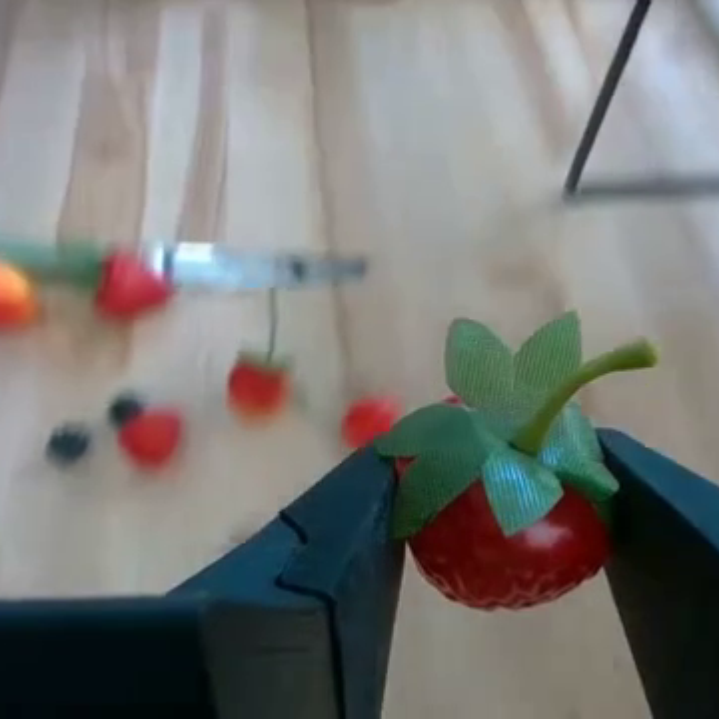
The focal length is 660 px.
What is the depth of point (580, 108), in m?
0.431
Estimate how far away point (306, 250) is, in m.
0.349
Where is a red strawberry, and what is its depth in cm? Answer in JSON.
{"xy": [136, 290], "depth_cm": 30.5}
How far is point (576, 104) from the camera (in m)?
0.433
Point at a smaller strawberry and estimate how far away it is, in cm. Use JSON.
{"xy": [370, 416], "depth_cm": 28.4}
